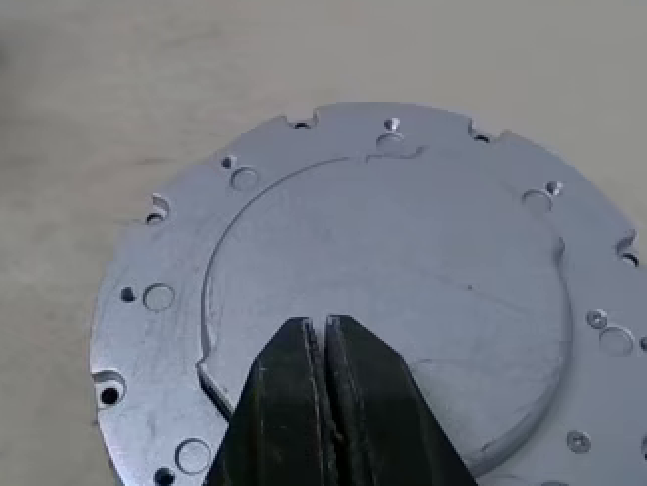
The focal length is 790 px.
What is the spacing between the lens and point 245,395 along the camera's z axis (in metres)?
0.083

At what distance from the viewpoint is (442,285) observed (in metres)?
0.110

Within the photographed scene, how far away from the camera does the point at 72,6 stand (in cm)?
22.1

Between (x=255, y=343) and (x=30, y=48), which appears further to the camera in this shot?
(x=30, y=48)

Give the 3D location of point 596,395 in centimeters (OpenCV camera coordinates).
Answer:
(3.5, 2.0, 10.7)

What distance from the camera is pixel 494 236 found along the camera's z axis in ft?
0.383

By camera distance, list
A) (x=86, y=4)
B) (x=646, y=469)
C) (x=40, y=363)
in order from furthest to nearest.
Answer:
(x=86, y=4), (x=40, y=363), (x=646, y=469)

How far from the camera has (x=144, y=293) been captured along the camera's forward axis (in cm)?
11.3

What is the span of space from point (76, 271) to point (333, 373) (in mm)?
95

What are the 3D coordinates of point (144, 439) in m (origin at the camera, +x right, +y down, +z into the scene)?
(-0.023, 0.026, 0.101)

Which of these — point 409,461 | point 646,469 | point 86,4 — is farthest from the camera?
point 86,4

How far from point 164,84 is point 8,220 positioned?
56 millimetres

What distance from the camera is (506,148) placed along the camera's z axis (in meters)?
0.134

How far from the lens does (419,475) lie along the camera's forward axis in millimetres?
71

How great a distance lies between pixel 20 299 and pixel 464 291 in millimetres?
102

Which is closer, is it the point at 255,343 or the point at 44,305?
the point at 255,343

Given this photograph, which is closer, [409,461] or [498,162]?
[409,461]

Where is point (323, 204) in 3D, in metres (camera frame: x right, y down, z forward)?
(0.000, -0.006, 0.118)

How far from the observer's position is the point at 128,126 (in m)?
0.196

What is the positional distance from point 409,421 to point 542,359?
3.3 cm

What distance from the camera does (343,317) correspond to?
0.102 m

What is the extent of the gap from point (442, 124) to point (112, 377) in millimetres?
69

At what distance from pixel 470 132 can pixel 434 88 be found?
0.252 feet
